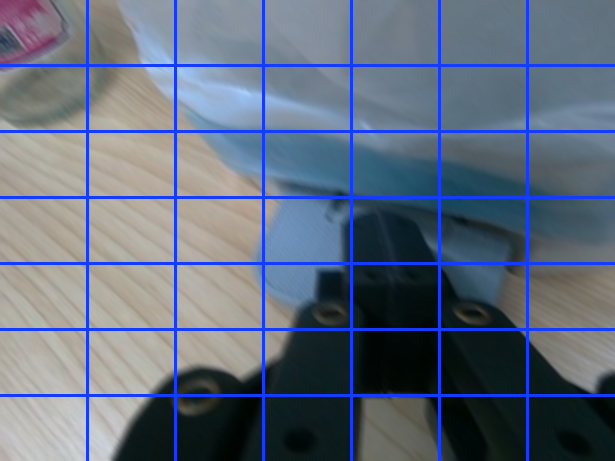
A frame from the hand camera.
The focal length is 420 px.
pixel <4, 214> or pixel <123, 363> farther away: pixel <4, 214>
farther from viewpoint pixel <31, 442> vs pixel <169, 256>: pixel <169, 256>
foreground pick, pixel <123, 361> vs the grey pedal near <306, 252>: grey pedal near <306, 252>
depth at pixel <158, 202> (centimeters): 16.6
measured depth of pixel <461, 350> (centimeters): 6.2
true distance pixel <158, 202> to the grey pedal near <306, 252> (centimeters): 8.6
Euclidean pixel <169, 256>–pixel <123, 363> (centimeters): 3.8
